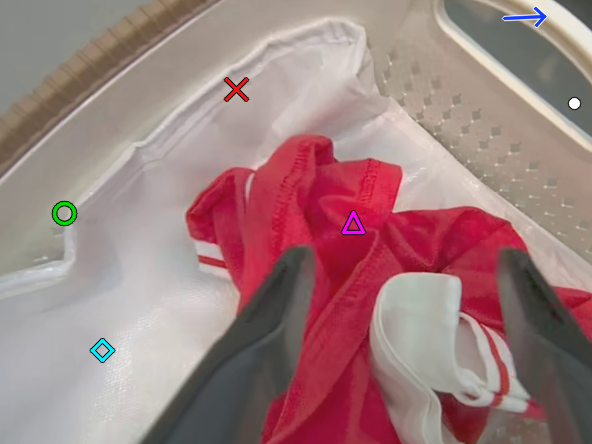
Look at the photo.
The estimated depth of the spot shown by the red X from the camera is 21.5 cm.
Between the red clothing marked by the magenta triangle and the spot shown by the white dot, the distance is 25.1 cm.
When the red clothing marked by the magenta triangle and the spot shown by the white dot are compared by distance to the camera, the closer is the red clothing marked by the magenta triangle.
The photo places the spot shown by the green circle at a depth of 19.1 cm.
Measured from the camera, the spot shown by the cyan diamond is 22.4 cm away.
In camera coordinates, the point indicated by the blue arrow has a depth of 15.1 cm.
